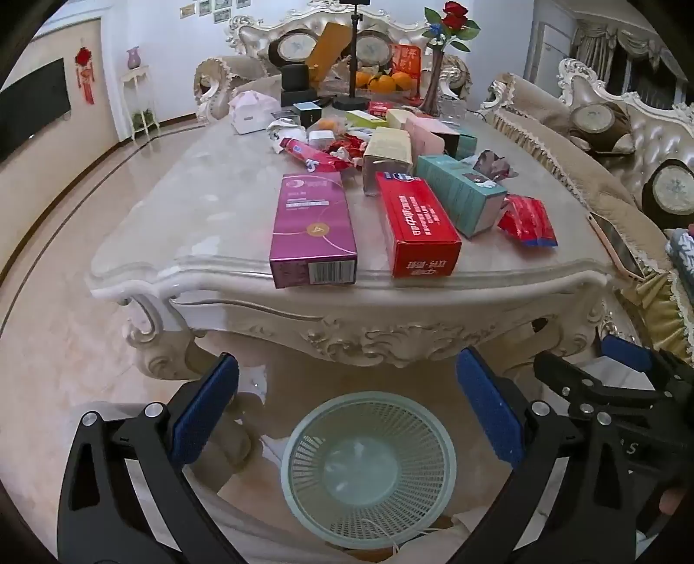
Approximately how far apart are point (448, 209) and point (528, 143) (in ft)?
3.578

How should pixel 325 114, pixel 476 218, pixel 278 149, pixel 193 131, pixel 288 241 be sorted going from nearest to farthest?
pixel 288 241 → pixel 476 218 → pixel 278 149 → pixel 325 114 → pixel 193 131

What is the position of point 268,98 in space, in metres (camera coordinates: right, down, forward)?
(-0.152, -0.354, 0.410)

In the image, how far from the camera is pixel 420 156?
0.778 ft

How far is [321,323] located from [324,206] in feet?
0.422

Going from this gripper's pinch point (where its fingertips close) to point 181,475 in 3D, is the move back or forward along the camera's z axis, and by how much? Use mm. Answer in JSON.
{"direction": "back", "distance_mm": 86}

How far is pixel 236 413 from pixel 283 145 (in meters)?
0.576

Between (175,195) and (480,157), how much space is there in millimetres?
391

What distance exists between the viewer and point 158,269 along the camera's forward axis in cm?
19.4

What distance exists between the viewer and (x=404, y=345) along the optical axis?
12.33 inches

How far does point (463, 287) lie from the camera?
0.203m

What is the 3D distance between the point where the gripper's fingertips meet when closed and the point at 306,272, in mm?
64

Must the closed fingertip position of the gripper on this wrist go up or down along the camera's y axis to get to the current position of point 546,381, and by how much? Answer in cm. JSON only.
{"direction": "down", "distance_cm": 2.3}

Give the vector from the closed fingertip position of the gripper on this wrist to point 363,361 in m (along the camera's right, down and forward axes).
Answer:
(0.021, 0.070, 0.212)

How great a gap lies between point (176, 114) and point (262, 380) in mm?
3429

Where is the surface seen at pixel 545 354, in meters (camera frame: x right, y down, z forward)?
(0.118, 0.043, 0.122)

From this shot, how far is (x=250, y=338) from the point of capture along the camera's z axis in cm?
68.4

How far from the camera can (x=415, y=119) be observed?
11.98 inches

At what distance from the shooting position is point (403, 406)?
373 millimetres

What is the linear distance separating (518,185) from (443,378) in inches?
19.50

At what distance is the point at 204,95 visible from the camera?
1.142m

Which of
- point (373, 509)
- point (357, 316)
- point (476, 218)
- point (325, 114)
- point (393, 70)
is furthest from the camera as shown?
point (393, 70)

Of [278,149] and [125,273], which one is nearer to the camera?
[125,273]

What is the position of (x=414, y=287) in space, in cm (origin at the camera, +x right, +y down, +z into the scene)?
(5.1, 0.4, 20.2)

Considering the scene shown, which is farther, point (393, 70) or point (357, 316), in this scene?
point (393, 70)

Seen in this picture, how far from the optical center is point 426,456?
0.371 m

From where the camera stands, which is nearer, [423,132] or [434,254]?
[434,254]
